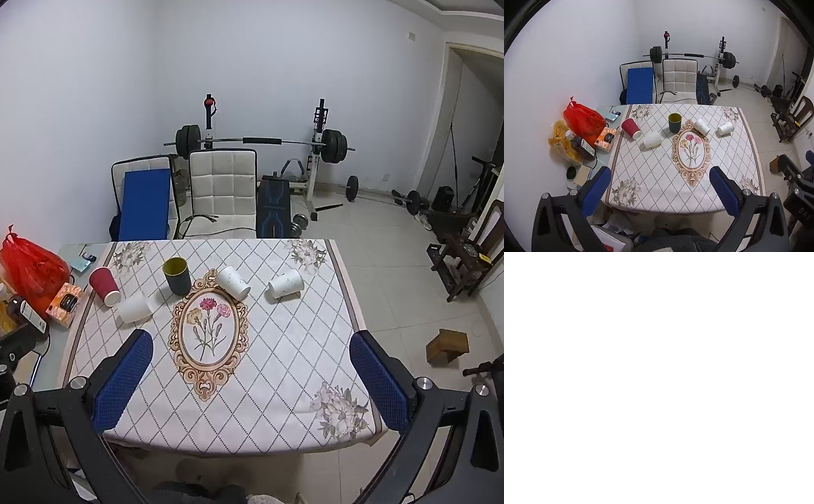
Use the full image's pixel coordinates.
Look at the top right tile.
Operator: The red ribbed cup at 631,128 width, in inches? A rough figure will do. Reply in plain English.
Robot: Edge to edge, the red ribbed cup at 631,128 spans 3 inches.
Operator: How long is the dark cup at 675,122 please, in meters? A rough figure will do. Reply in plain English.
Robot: The longest side of the dark cup at 675,122 is approximately 0.11 meters.
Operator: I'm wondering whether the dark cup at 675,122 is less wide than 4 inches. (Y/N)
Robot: Y
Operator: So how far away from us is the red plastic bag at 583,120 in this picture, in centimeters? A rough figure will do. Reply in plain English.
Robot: The estimated depth of the red plastic bag at 583,120 from the camera is 59 centimeters.
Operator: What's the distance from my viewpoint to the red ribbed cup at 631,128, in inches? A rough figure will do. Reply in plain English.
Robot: Along the camera's viewing axis, the red ribbed cup at 631,128 is 25 inches out.
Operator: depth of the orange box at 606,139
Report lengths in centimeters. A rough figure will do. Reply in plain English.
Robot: From where the picture was taken, the orange box at 606,139 is about 63 centimeters away.
